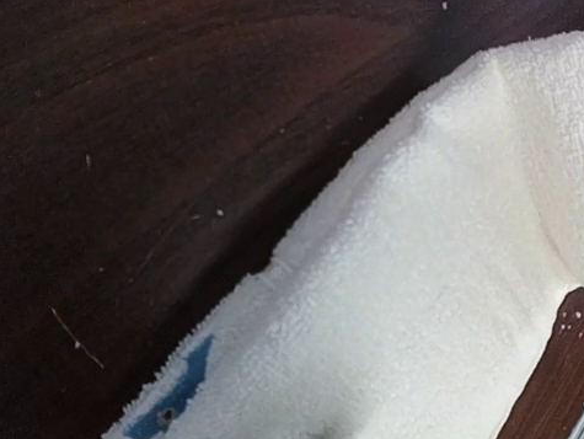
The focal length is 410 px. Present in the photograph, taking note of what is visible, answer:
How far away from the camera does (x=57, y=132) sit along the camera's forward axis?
0.268ft

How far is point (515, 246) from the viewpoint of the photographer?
0.454ft

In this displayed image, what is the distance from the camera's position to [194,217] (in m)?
0.097

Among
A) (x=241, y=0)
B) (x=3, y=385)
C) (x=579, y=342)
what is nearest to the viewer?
(x=3, y=385)

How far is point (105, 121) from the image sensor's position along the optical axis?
0.087 m

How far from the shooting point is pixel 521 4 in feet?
0.551

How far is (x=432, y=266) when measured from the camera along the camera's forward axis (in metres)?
0.119

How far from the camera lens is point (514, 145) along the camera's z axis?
127mm

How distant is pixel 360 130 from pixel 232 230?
4.9 cm

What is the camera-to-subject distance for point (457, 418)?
0.129 meters

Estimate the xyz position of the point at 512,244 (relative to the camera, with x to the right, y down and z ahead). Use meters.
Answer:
(0.081, 0.008, 0.137)

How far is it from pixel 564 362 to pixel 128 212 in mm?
238

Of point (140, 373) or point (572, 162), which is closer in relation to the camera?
point (140, 373)

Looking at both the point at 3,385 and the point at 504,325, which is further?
the point at 504,325

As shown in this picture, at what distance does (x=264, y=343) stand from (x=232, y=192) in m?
0.038

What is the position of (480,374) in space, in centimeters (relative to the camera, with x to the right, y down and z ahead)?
(6.8, 5.6, 13.3)

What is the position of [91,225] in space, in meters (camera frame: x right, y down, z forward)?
(-0.045, 0.001, 0.086)

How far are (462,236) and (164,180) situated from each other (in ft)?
0.300

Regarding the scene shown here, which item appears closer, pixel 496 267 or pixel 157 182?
pixel 157 182

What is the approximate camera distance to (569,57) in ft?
0.328

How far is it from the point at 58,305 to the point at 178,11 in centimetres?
7.5

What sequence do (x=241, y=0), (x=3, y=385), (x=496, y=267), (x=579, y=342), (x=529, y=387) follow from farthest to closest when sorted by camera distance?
(x=579, y=342), (x=529, y=387), (x=496, y=267), (x=241, y=0), (x=3, y=385)

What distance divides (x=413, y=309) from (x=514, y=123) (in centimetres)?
7.1
